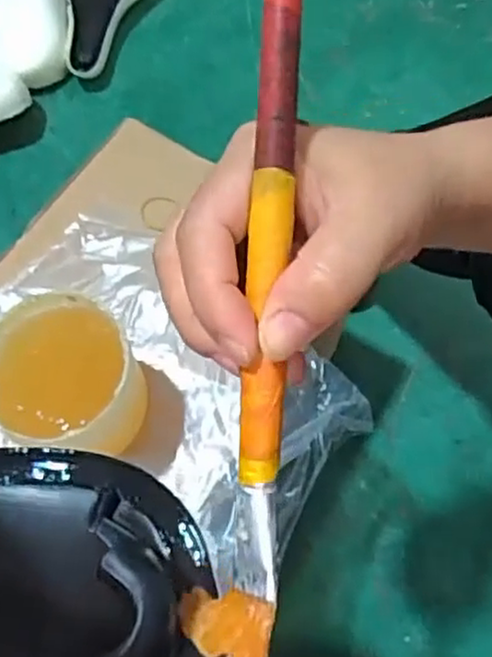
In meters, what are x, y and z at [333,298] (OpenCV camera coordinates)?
(0.027, -0.010, 0.211)

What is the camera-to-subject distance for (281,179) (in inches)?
8.54

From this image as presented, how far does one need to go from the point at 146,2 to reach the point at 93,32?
0.104 m

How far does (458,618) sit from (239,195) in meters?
0.591

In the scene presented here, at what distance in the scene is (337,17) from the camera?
37.70 inches

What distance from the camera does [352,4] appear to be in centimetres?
97.9

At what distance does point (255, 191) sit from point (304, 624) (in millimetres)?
553

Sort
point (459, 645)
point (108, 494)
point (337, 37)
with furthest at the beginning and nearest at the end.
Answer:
point (337, 37) > point (459, 645) > point (108, 494)

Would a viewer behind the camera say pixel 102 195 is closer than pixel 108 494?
No

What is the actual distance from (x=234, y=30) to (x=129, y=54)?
0.162 meters

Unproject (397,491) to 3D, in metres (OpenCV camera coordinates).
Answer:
(0.156, 0.164, 0.720)

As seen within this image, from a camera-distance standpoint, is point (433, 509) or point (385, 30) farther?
point (385, 30)

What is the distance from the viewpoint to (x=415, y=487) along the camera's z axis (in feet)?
2.369

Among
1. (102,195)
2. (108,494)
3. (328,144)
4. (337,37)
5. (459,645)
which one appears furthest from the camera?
(337,37)

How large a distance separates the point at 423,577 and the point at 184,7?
0.808 metres

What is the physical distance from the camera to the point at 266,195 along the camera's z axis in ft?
0.717

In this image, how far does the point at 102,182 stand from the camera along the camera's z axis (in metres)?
0.572

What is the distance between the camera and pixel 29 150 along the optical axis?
881mm

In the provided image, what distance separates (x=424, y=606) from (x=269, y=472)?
531mm

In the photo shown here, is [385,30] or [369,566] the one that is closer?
[369,566]

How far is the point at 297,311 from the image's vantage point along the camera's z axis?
0.213m

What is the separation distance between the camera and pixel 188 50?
964mm

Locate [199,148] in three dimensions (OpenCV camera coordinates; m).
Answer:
(-0.064, -0.253, 0.948)
